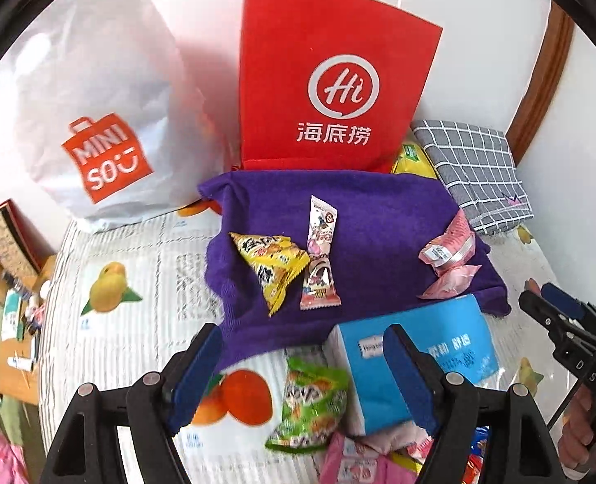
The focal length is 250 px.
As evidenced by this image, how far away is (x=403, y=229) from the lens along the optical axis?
32.2 centimetres

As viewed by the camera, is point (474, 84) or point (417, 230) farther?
point (474, 84)

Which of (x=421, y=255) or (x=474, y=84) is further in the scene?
(x=474, y=84)

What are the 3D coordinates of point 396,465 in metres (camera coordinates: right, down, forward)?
(0.075, 0.168, 0.123)

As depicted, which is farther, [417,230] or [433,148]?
[433,148]

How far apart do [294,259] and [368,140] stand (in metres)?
0.204

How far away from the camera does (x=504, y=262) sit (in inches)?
12.63

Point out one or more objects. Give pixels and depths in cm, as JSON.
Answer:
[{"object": "red paper bag", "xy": [328, 86], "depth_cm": 23.9}, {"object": "yellow triangular snack", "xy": [272, 263], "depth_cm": 21.4}, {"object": "blue box", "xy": [451, 330], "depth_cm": 17.7}, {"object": "folded grey checked cloth", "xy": [476, 173], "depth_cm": 38.9}, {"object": "long pink-and-white wrapper", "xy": [320, 259], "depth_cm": 24.6}, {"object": "green snack bag", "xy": [311, 407], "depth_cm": 14.5}]

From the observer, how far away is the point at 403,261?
28.8cm

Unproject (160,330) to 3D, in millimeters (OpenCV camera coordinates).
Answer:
(-133, 83, 206)

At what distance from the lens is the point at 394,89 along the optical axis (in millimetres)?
250

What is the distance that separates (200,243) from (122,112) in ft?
0.554

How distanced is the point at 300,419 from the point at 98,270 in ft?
0.902

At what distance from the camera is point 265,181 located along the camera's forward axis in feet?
1.029

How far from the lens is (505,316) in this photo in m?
0.255

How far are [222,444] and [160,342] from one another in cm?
10.9

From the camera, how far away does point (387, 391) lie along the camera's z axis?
14.5 centimetres

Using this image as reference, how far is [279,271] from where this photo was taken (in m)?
0.214
